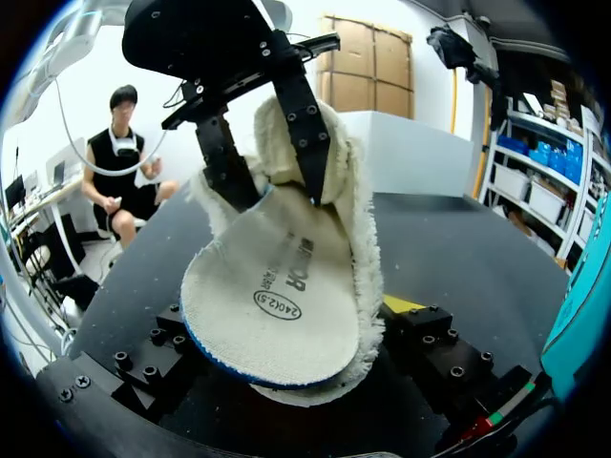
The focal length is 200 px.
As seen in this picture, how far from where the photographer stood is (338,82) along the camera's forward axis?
114.8 cm

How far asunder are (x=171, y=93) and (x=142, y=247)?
1630mm

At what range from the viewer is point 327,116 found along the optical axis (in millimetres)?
109

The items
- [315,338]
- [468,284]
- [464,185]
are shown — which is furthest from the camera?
[464,185]

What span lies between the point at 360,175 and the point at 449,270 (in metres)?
0.142

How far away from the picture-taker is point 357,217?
103 mm

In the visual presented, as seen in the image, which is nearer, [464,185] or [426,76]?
[464,185]

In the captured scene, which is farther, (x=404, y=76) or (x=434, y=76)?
(x=404, y=76)

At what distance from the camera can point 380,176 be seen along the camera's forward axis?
33.2 cm

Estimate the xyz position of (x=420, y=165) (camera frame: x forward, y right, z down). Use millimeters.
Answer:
(331, 220, -116)

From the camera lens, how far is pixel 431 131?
296 mm

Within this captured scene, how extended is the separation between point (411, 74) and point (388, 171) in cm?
164.0

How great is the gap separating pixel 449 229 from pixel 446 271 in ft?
0.360

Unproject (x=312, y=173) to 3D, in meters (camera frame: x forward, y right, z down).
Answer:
(0.111, 0.004, -0.030)

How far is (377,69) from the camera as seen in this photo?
1128 mm

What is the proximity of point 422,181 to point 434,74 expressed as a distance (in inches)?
59.12

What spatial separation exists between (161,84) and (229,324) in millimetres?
1855

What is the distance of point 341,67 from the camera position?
1.098 metres

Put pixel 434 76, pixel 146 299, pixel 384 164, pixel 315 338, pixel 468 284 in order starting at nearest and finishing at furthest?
pixel 315 338
pixel 146 299
pixel 468 284
pixel 384 164
pixel 434 76

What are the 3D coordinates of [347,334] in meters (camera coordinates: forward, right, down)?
(0.072, 0.017, 0.044)

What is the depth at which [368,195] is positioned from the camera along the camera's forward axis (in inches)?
4.22

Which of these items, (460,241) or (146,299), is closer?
(146,299)

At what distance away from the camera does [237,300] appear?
6.9cm
